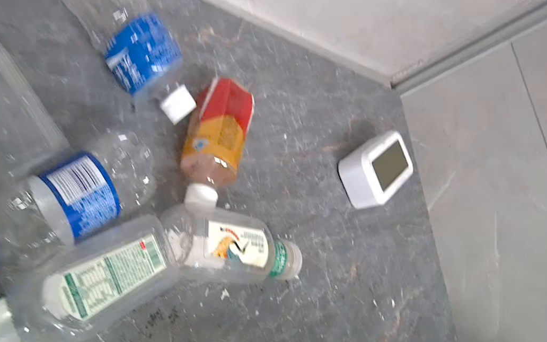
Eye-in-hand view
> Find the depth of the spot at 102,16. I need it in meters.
0.299 m
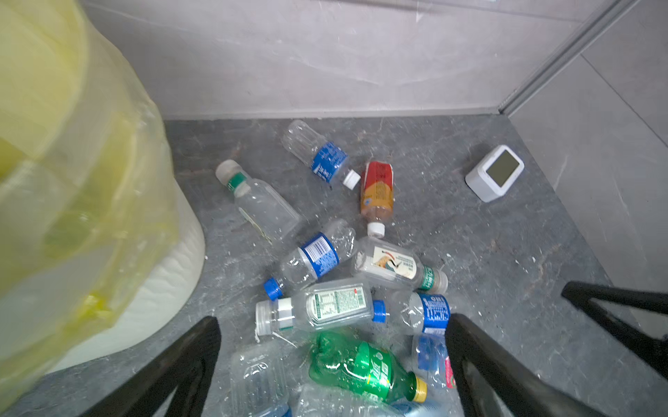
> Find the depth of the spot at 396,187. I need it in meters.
0.503 m
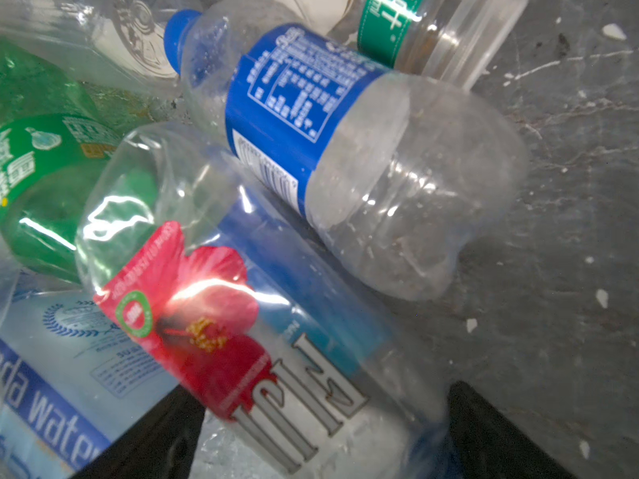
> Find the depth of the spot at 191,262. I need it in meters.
0.071 m
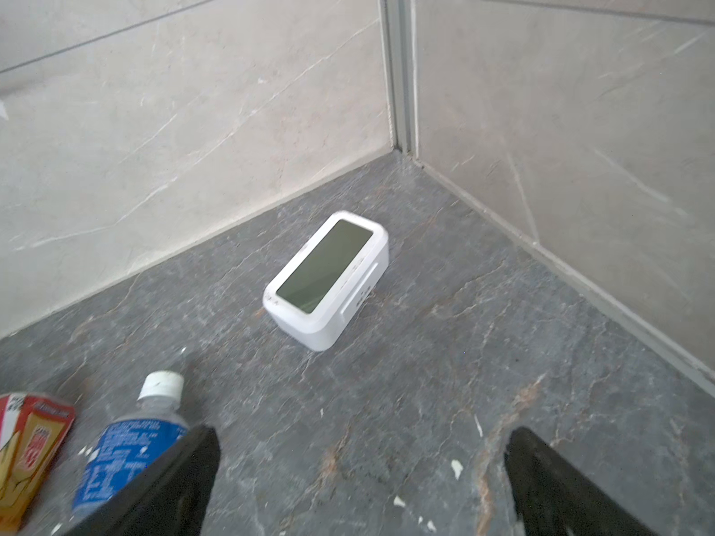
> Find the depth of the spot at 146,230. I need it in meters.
0.429 m
